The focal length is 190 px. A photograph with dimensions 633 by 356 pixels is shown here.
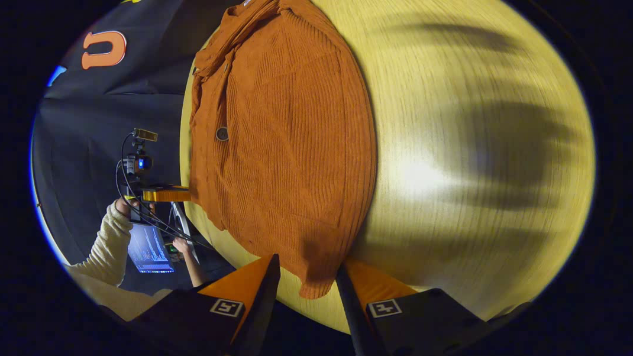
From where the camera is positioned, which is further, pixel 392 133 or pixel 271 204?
pixel 271 204

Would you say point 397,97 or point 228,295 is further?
point 397,97

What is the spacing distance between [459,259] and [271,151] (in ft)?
0.602

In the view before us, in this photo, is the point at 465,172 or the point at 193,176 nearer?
the point at 465,172

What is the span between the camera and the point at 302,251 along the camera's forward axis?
15.3cm

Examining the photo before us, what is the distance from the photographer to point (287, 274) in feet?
0.636

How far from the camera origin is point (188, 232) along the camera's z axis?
688 millimetres

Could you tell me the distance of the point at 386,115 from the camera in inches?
4.31

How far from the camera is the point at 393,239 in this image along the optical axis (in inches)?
4.48

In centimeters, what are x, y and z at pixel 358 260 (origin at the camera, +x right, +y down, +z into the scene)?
(3.2, 7.1, 12.9)

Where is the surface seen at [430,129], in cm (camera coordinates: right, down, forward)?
(6.6, -3.1, 9.2)

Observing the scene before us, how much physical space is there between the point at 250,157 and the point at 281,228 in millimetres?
94

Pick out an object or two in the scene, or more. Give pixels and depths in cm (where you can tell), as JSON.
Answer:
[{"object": "lit laptop screen", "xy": [149, 248]}, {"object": "black booth wall", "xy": [103, 100]}, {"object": "shirt", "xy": [287, 148], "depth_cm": 16.0}]

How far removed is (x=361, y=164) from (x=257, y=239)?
16.0 centimetres

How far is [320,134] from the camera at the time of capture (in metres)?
0.136

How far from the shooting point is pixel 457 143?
0.083m

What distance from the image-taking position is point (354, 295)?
0.080 metres

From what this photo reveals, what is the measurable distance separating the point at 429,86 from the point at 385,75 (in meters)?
0.032
